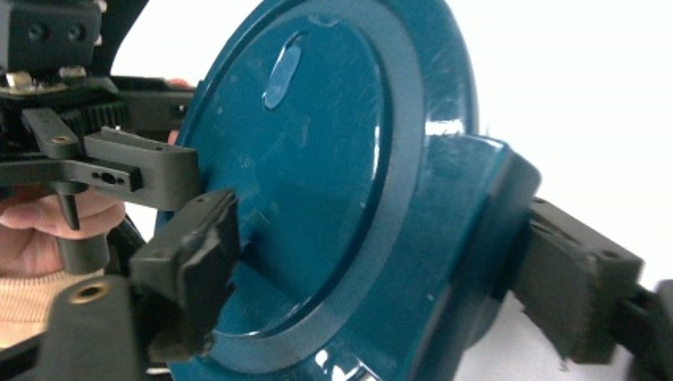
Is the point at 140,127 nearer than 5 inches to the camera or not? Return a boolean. False
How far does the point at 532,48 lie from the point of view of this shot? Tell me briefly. Estimated at 5.1 inches.
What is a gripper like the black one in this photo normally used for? Picking up and holding things
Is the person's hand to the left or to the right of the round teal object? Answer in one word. Left
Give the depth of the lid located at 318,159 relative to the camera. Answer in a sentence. The depth is 3.2 inches.
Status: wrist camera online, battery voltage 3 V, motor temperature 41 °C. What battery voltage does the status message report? The battery voltage is 3 V.
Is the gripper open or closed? The gripper is open, with a wide gap between its jaws.
